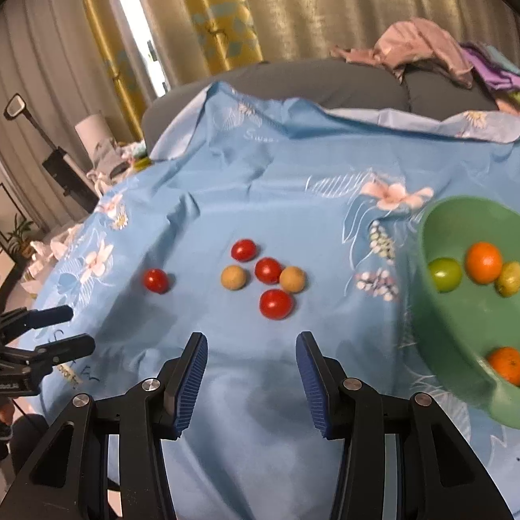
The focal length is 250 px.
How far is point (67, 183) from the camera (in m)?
1.009
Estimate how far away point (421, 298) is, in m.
0.138
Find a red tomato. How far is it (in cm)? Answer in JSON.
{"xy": [267, 268], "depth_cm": 24.6}
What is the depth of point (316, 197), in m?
0.317
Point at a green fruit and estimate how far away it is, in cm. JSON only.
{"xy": [445, 271], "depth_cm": 17.8}
